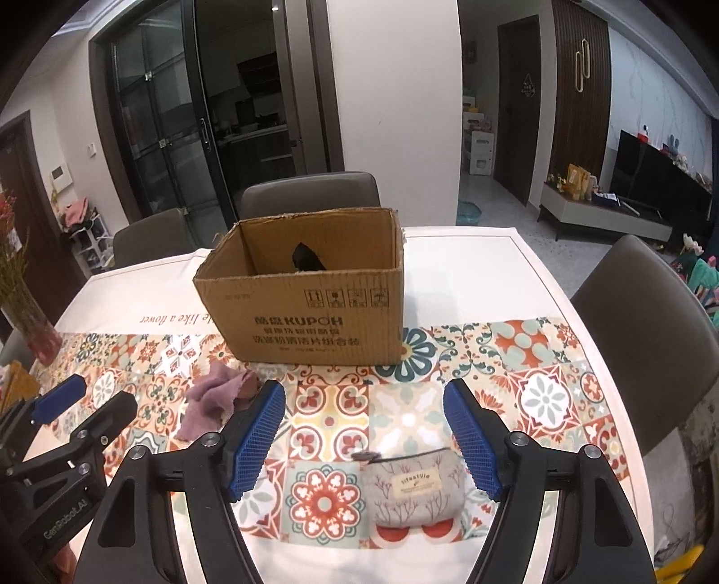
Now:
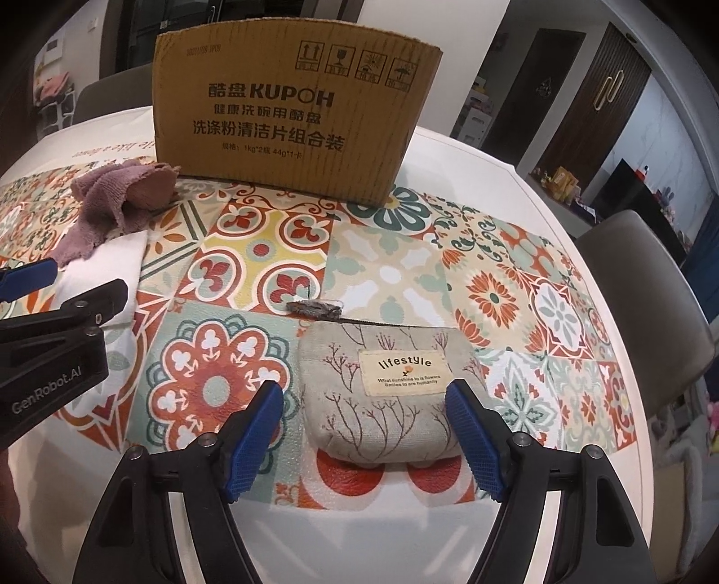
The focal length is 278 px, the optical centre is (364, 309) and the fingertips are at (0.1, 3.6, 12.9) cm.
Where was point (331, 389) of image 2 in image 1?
[377, 499]
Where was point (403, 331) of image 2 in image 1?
[415, 459]
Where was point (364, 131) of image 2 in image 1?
[369, 332]
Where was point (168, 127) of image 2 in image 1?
[234, 337]
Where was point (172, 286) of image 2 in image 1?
[284, 452]
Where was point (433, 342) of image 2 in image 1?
[432, 462]
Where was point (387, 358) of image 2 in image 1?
[405, 477]
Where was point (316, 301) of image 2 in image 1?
[366, 450]
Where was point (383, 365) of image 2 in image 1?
[403, 482]
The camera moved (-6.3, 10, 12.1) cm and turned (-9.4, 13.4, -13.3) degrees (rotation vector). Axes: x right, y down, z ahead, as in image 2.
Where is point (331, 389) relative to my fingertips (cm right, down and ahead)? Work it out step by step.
Same point in image 1: (377, 499)
Lens distortion: too large to triangulate
Depth ≈ 11.4 cm
Right of the camera = (x - centre x) × depth / focal length = (331 - 364) × 11.4 / 278 = -1.4 cm
Down from the camera = (y - centre y) × depth / focal length = (389 - 309) × 11.4 / 278 = 3.3 cm
From the fingertips = (right, down, depth) - fingertips = (-1.4, 3.3, 11.4) - (0.1, 3.6, 12.9) = (-1.5, -0.3, -1.5) cm
If I closed now, would that point be between the fingertips? yes
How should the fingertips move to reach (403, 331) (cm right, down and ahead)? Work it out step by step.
Same point in image 1: (415, 459)
Lens distortion: large, but it mostly cancels out here
With the camera's turn undone = (415, 459) rotated by (9.4, -13.4, 13.3) degrees = (320, 404)
Disparity in x = 320 - 403 = -83 px
Pixels from centre = 320 - 364 = -44 px
Depth = (focal length × move right - pixels from centre × move ahead) / disparity = (278 × (-6.3) - (-44) × 12.1) / (-83) = (-1751.4 - (-532.4)) / (-83) = -1219 / (-83) = 14.7 cm
Right of the camera = (x - centre x) × depth / focal length = (403 - 364) × 14.7 / 278 = 2.1 cm
Down from the camera = (y - centre y) × depth / focal length = (331 - 309) × 14.7 / 278 = 1.2 cm
From the fingertips = (right, down, depth) - fingertips = (2.1, 1.2, 14.7) - (0.1, 3.6, 12.9) = (2.0, -2.4, 1.8) cm
If I closed now, would that point be between the fingertips? no
